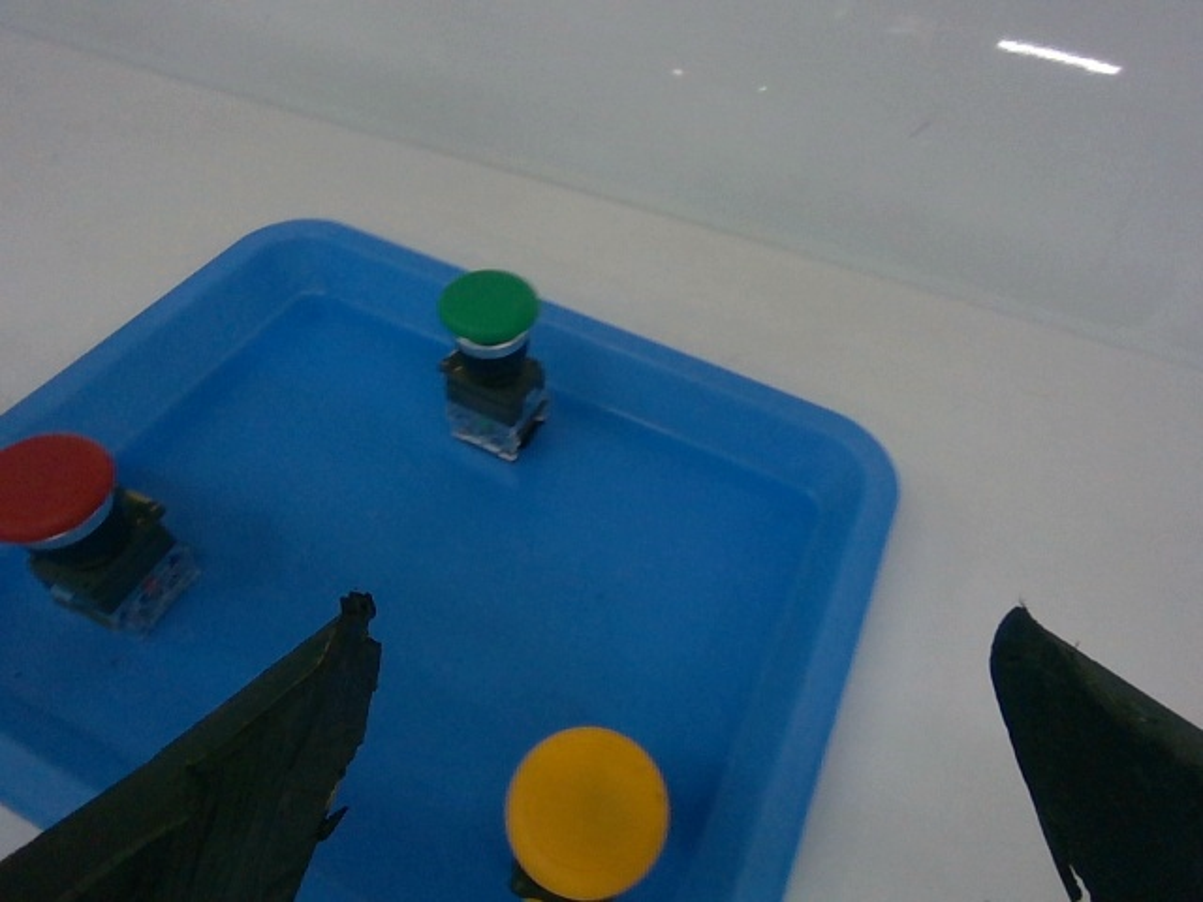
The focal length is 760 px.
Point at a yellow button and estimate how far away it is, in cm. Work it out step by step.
Position in the image: (585, 812)
Opposite edges: (504, 813), (670, 813)
Apparent size = 670 - 504 = 166 px
Physical size: about 3.9 cm
Distance from the camera = focal length * physical size / apparent size = 760 * 3.9 / 166 = 17.9 cm
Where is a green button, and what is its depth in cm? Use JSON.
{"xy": [487, 309], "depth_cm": 27.9}
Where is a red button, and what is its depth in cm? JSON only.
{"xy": [55, 491], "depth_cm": 22.2}
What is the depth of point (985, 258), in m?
0.43
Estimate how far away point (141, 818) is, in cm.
6.4
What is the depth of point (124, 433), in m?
0.32
